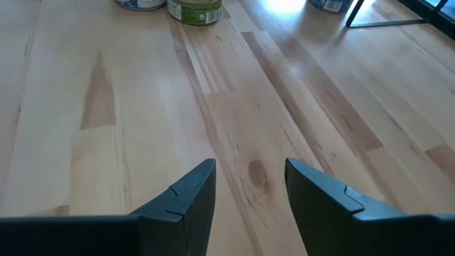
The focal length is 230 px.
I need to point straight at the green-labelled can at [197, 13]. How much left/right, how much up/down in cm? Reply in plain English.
Roughly 6.0 cm to the left and 9.5 cm up.
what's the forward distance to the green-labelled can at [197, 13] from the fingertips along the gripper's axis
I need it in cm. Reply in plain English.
It's 26.6 cm.
